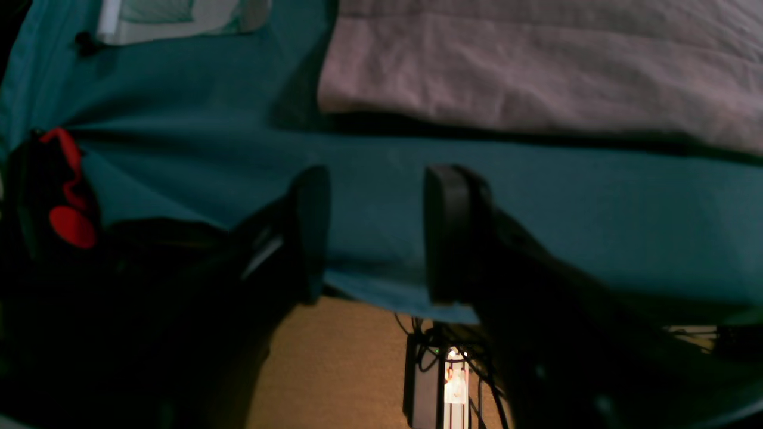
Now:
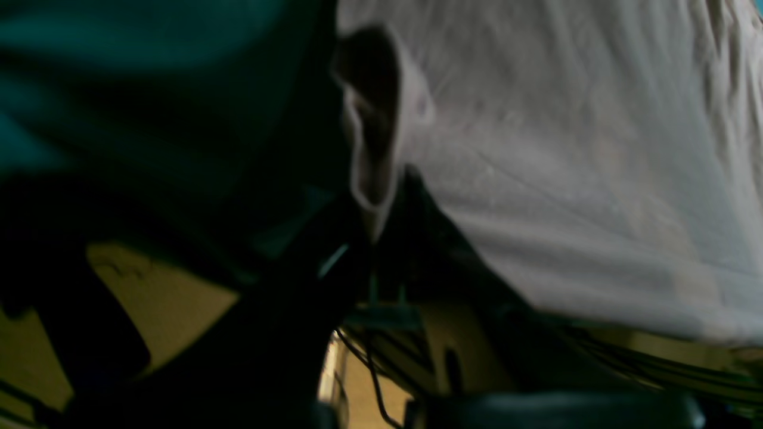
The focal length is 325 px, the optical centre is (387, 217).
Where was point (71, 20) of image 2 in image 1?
[173, 108]
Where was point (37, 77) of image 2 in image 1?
[157, 149]
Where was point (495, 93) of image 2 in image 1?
[523, 61]
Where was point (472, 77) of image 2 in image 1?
[492, 54]
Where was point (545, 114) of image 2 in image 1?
[596, 65]
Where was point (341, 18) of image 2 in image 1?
[353, 44]
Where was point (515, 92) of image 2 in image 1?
[550, 53]
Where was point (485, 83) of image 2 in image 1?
[509, 55]
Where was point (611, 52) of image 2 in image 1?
out of view
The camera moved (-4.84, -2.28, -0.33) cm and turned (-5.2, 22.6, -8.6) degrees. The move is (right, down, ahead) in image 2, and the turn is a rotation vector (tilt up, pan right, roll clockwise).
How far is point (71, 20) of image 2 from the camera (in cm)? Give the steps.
Match in image 1: (173, 108)
Lens distortion: too large to triangulate
Depth by eye ≈ 11.8 cm
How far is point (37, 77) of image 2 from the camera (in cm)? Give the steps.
Match in image 1: (157, 149)
Lens distortion: too large to triangulate
Depth by eye ≈ 11.4 cm
